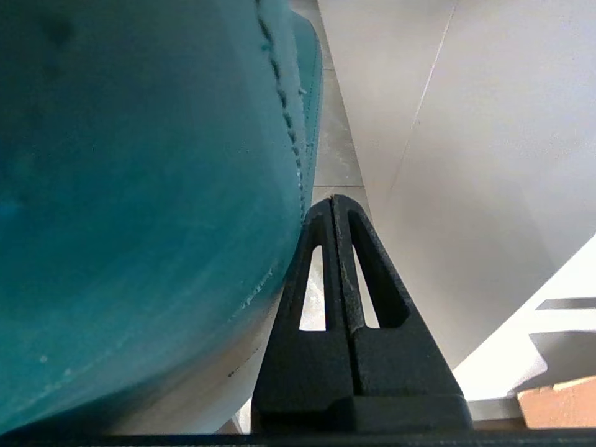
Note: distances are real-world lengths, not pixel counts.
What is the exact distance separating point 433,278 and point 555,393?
0.250m

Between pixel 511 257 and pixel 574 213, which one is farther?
pixel 511 257

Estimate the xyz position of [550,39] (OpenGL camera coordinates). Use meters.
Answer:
(0.231, 0.169, -0.361)

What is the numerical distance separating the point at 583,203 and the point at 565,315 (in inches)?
21.87

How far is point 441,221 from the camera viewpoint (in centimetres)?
61.1

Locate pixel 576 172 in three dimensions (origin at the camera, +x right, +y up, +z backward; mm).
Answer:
(231, 42, -327)

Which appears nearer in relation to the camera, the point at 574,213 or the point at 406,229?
the point at 574,213

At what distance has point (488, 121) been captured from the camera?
0.472 meters

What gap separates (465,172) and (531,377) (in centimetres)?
39.6

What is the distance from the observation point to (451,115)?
57.2cm

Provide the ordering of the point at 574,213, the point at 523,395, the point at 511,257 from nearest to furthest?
the point at 574,213 → the point at 511,257 → the point at 523,395

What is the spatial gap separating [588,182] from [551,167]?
0.047 metres

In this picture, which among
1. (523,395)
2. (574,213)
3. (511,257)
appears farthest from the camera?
(523,395)

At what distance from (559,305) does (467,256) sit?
1.273 feet

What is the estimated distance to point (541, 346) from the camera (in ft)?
2.320

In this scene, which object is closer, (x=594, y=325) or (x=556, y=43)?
(x=556, y=43)

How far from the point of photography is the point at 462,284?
0.536 metres

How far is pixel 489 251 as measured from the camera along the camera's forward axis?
467 millimetres

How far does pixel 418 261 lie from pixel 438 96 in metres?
0.280

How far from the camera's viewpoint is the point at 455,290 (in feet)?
1.831

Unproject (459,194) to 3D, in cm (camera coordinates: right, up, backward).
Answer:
(22.2, 4.0, -54.8)

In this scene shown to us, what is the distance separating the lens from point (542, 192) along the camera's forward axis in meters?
0.370

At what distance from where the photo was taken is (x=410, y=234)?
74.9 centimetres
